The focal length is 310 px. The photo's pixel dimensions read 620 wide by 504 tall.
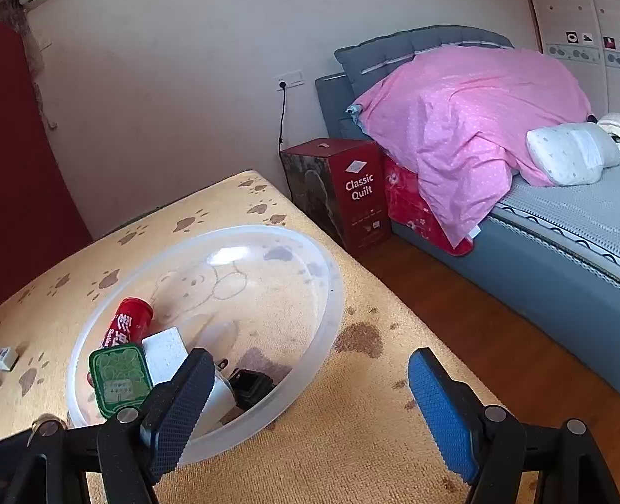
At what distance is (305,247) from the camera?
24.0 centimetres

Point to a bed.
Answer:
[611,237]

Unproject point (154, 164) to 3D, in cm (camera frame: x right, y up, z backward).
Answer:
(-84.6, 48.7, -149.2)

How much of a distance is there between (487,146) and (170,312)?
1.008 m

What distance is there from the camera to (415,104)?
1.074 m

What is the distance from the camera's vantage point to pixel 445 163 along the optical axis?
100.7 centimetres

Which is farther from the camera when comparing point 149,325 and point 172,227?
point 172,227

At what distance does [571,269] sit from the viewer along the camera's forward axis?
2.148ft

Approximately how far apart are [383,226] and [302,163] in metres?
0.507

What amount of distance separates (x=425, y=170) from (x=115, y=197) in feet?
5.149

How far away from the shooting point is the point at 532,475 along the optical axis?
0.285 feet

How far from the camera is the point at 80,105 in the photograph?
1185mm

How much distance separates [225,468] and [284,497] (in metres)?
0.037

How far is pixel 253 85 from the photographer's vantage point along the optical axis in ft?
5.010

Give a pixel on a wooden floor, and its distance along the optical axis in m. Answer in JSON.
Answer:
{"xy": [536, 366], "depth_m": 0.731}

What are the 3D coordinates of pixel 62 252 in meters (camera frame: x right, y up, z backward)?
(-1.095, 0.018, -1.045)

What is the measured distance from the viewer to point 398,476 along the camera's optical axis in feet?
0.355

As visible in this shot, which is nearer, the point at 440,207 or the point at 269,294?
the point at 269,294

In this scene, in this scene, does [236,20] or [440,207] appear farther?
[236,20]
